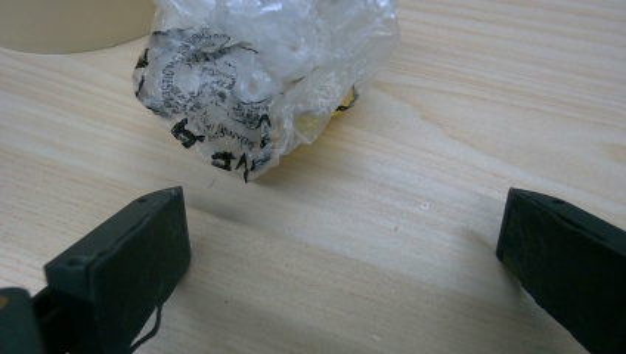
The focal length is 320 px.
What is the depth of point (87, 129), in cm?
12.1
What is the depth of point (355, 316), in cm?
9.1
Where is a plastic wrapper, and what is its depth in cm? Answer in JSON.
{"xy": [254, 67], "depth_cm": 9.0}
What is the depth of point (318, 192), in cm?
10.9
